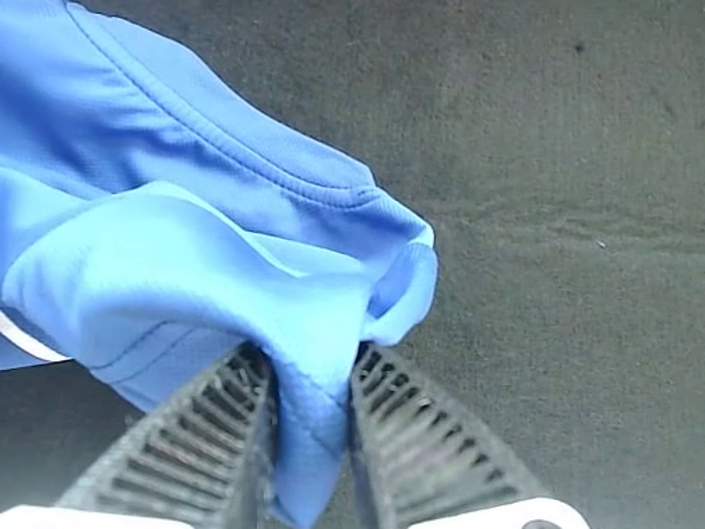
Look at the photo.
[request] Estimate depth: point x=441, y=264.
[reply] about 10.6 in
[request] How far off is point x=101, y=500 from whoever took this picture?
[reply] about 3.3 in
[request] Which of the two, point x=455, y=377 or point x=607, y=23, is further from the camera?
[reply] point x=607, y=23
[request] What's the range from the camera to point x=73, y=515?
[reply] about 3.1 in
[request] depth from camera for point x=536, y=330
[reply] about 10.8 in
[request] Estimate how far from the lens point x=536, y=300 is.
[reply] about 10.9 in
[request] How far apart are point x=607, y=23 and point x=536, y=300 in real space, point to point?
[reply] about 5.9 in
